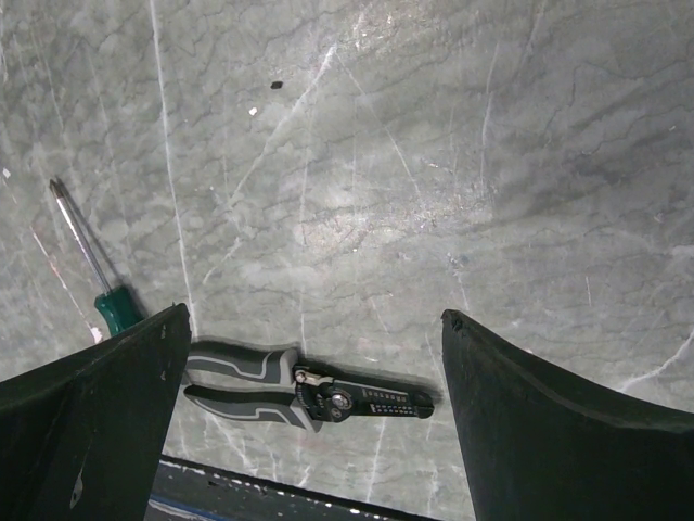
point (439, 441) depth value (millimetres) = 248
point (554, 485) depth value (millimetres) = 74
point (15, 99) depth value (millimetres) = 252
point (376, 481) depth value (millimetres) = 289
point (483, 287) depth value (millimetres) = 192
